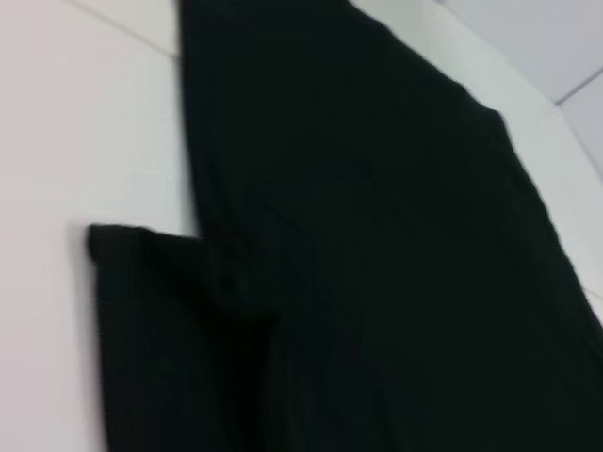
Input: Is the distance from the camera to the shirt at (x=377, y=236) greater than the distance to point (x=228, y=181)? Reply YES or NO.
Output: YES.
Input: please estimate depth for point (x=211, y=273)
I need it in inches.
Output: It's about 11 inches away.
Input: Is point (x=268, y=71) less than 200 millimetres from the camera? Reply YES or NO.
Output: NO.
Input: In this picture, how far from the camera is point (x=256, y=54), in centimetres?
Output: About 43 centimetres.
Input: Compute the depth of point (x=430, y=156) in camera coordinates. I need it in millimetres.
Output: That's 557 millimetres.
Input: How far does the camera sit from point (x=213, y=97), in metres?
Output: It's 0.37 metres away.
